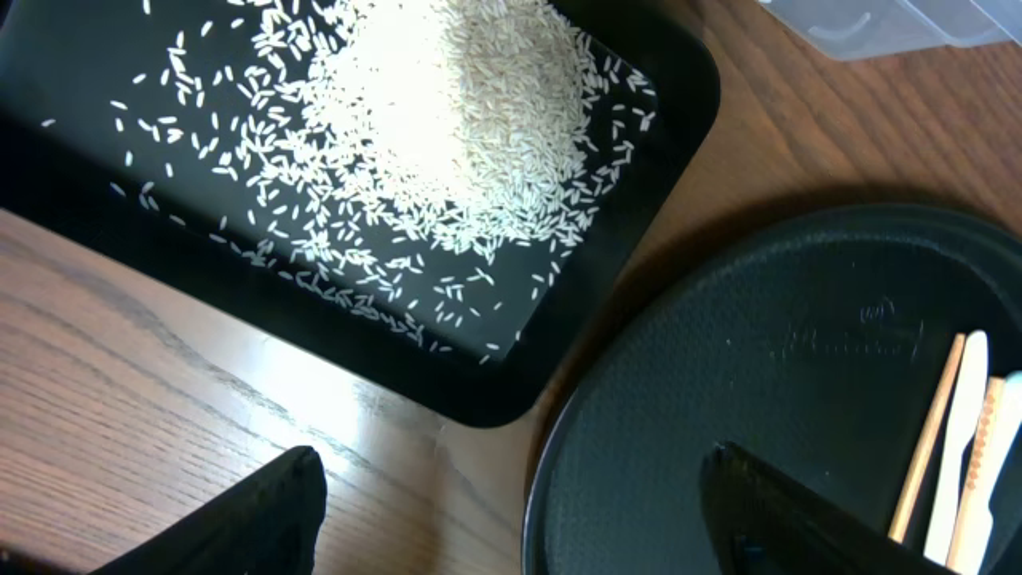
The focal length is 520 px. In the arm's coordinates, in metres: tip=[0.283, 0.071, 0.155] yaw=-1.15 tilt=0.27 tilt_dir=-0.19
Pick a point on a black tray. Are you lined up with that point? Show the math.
Black tray: at (69, 55)
Where the gripper would land: (458, 280)
Offset right in the image ≈ -0.155 m
Offset up in the image ≈ 0.096 m
Image right, in the arm's axes = (cos(yaw), sin(yaw)) = (cos(-1.15), sin(-1.15)) = (0.408, -0.913)
Image up, in the arm's axes = (-sin(yaw), cos(yaw)) = (0.913, 0.408)
Move = offset right × image right + offset up × image up = -0.155 × (0.408, -0.913) + 0.096 × (0.913, 0.408) = (0.024, 0.181) m
New position = tip + move = (0.283, 0.071) + (0.024, 0.181) = (0.307, 0.252) m
Length of the move = √(0.024² + 0.181²) = 0.183 m
Lined up (within 0.02 m)? 0.183 ≥ 0.02, so no
